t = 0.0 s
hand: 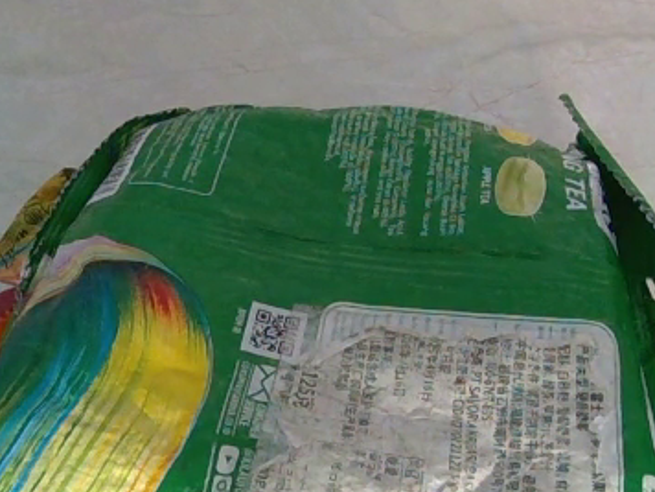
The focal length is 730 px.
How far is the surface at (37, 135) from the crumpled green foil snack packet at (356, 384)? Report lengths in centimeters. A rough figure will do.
Roughly 18 cm.
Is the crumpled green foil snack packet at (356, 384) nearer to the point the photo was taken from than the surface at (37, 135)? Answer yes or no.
Yes.
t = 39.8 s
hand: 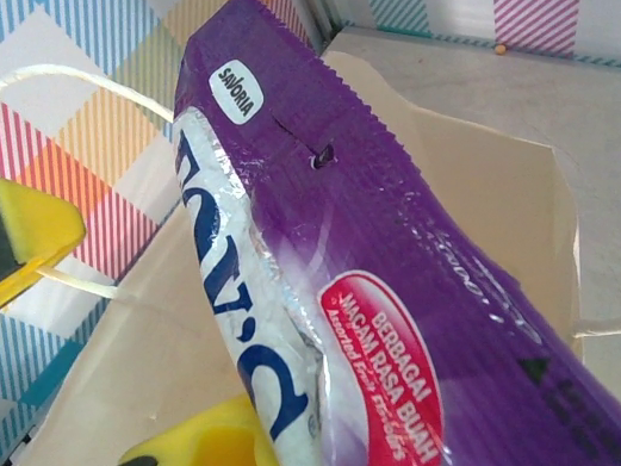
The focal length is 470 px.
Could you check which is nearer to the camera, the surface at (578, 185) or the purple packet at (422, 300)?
The closer one is the purple packet at (422, 300).
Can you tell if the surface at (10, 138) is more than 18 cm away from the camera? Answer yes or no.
Yes.
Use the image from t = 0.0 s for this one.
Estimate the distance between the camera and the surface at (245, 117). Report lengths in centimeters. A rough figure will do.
It's about 18 cm away.
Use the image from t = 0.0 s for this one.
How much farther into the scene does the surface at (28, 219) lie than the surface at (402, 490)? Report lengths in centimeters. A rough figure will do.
About 7 cm.
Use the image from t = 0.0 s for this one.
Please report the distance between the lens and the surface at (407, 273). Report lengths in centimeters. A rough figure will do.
About 15 cm from the camera.
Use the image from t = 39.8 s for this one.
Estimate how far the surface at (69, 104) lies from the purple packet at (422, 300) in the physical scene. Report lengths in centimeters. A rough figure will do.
Estimated: 51 cm.
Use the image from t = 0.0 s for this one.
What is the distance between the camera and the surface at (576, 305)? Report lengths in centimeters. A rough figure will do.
The surface at (576, 305) sits about 14 cm away.
